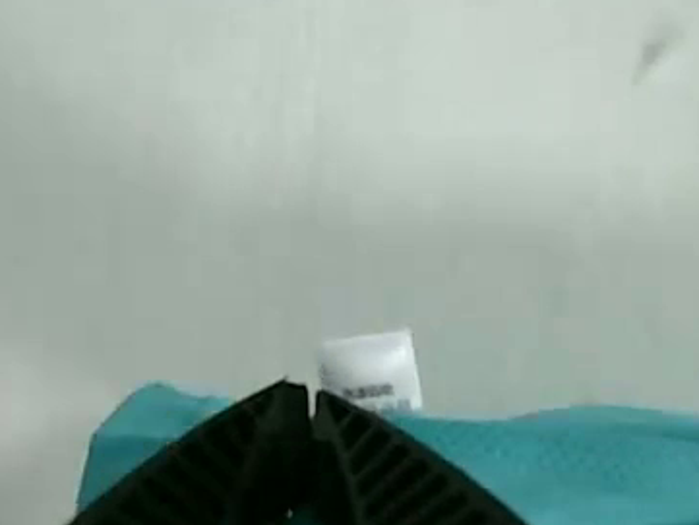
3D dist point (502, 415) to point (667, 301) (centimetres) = 5
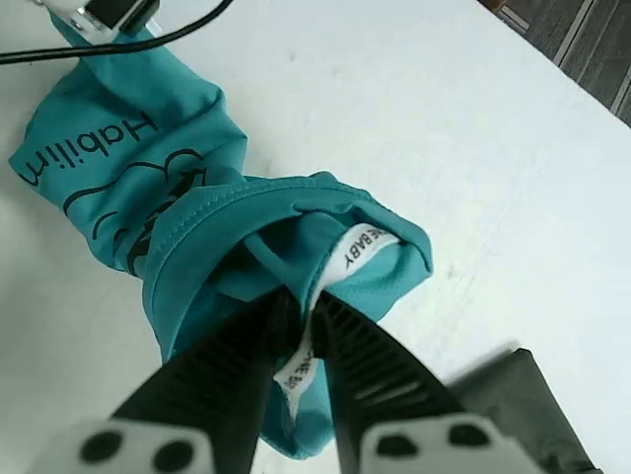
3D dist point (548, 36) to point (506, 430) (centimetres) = 135
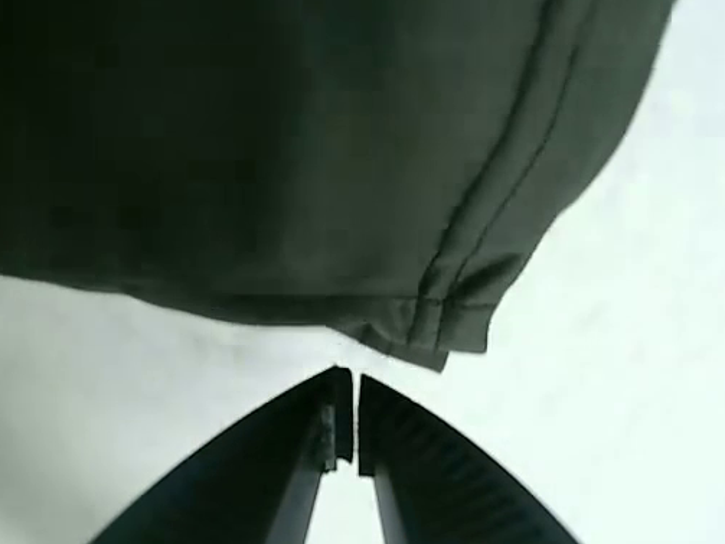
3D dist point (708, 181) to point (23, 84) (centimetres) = 14
